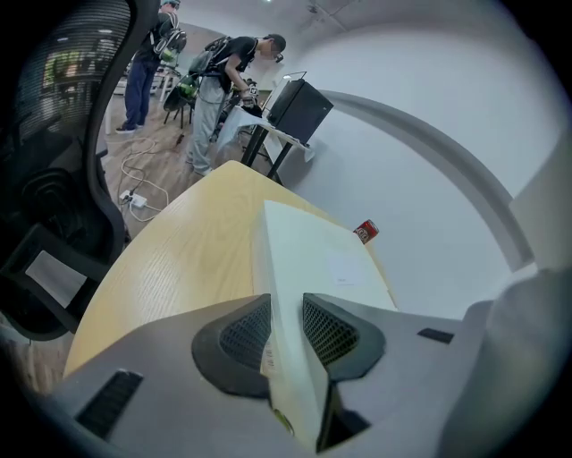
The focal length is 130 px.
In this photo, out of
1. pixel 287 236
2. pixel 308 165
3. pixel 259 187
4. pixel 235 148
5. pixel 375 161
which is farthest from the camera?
pixel 235 148

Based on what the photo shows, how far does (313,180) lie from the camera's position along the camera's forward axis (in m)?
1.500

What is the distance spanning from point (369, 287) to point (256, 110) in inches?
65.18

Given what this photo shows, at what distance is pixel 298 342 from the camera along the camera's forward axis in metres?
0.101

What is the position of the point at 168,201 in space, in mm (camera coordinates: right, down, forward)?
(-986, -220, 894)

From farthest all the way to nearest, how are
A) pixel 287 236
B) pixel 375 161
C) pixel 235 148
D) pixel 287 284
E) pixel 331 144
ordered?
1. pixel 235 148
2. pixel 331 144
3. pixel 375 161
4. pixel 287 236
5. pixel 287 284

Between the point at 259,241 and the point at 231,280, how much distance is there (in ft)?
0.193

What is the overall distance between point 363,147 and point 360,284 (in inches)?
52.45

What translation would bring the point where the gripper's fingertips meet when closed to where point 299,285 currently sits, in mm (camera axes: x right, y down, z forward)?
(4, 4, 18)

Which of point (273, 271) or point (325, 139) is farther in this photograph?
point (325, 139)

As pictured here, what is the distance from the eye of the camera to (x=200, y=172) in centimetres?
126.4

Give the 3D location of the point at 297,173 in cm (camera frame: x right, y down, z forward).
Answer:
(13.4, -74.6, 177.2)

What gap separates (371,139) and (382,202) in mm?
611

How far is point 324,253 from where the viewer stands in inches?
6.58

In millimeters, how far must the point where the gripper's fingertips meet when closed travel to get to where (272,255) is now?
43

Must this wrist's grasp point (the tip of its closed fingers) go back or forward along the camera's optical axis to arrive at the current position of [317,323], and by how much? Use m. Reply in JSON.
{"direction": "back", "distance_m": 0.021}

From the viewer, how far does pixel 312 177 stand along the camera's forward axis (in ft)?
4.991

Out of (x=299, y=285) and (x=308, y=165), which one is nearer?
(x=299, y=285)

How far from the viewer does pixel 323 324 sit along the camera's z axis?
3.19 inches

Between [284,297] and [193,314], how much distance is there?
78 mm

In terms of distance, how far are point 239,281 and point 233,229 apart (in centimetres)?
8.1

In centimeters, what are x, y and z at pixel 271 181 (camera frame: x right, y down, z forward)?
(-4.6, -13.4, 37.0)

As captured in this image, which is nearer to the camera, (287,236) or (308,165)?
(287,236)

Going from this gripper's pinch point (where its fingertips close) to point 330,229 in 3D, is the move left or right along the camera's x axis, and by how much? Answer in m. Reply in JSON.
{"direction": "right", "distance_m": 0.062}

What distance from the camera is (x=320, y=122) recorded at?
1.089 meters

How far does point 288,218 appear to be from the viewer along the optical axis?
0.173 meters

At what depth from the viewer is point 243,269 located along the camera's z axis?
16.6 centimetres
